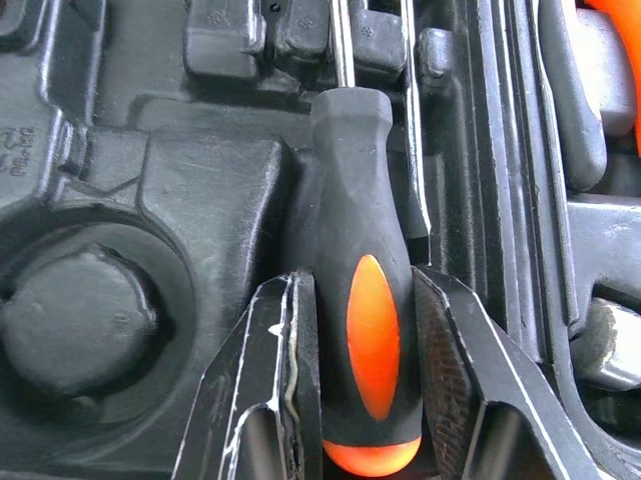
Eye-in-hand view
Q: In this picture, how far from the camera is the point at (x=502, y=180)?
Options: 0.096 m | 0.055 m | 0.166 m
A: 0.096 m
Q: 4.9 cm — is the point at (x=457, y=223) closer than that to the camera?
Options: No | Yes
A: No
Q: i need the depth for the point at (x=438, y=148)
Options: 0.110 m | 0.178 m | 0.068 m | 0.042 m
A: 0.110 m
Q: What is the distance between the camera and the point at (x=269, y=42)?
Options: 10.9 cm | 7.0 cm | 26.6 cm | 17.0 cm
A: 10.9 cm
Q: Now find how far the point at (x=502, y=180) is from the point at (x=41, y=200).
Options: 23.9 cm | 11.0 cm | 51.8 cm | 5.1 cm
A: 11.0 cm
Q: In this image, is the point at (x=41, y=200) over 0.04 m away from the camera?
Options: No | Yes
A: Yes
